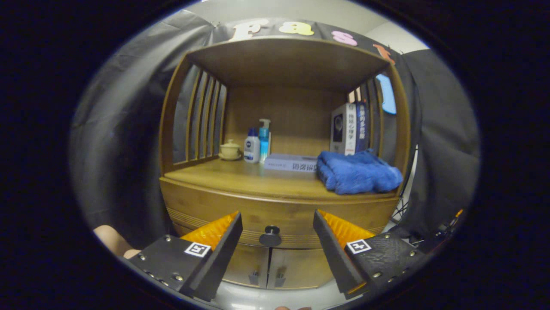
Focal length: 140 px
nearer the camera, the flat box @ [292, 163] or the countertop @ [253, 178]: countertop
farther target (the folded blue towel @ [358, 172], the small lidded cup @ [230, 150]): small lidded cup
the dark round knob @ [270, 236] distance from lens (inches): 7.1
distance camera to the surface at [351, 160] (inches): 10.9
